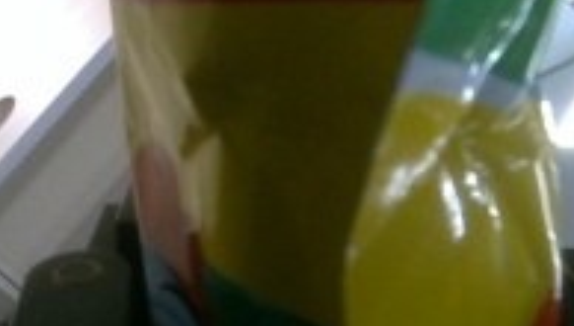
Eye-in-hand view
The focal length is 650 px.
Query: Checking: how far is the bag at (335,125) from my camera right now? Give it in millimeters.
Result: 54 mm.
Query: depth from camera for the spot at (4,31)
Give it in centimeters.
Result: 40.7 cm.
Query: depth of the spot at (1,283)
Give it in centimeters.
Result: 165.0 cm.
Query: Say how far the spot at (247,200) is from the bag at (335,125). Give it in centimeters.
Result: 1.1 cm.
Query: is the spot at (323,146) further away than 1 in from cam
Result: Yes.
